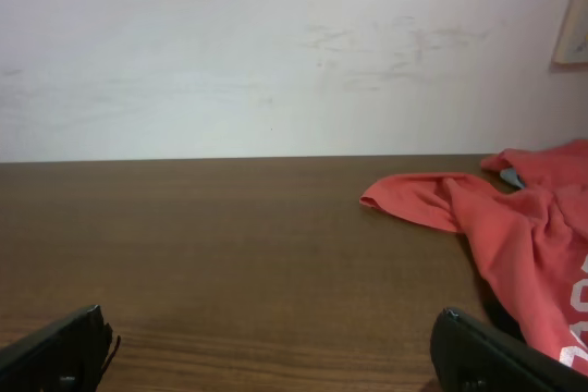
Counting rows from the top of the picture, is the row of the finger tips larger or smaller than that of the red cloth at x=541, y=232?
Larger.
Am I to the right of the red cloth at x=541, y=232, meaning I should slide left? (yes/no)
No.
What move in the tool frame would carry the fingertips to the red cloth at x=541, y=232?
Right by 255 millimeters / down by 97 millimeters / forward by 215 millimeters.
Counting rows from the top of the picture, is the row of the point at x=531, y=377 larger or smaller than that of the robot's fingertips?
Larger.
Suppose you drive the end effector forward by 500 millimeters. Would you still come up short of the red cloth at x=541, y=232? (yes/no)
No.
